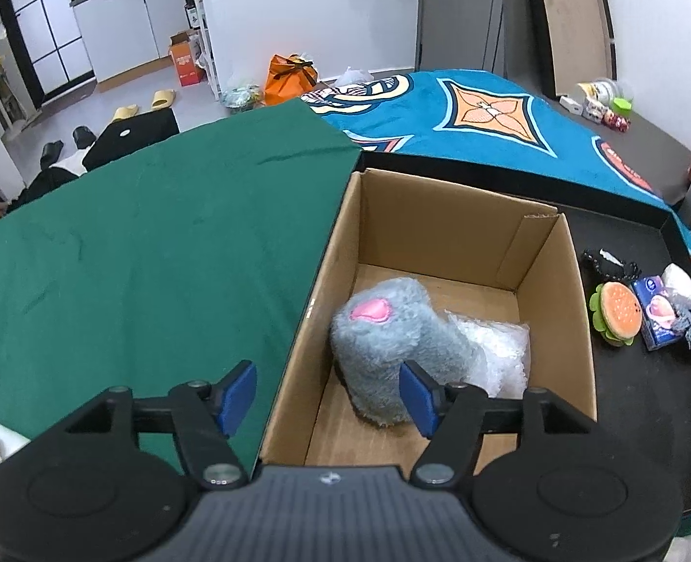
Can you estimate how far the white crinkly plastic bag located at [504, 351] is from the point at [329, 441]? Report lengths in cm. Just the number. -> 12.6
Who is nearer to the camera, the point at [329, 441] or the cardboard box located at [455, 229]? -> point at [329, 441]
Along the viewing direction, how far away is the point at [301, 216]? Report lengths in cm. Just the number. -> 37.1
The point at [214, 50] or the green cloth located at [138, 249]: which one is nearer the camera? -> green cloth located at [138, 249]
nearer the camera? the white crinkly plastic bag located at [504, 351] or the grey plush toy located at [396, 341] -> grey plush toy
